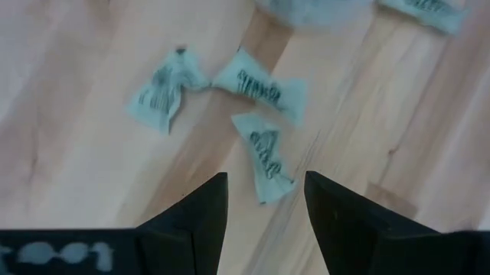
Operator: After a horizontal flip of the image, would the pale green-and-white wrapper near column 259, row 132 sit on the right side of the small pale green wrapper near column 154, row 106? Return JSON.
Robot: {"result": "no"}
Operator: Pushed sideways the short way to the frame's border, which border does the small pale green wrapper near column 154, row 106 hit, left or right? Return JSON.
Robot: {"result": "left"}
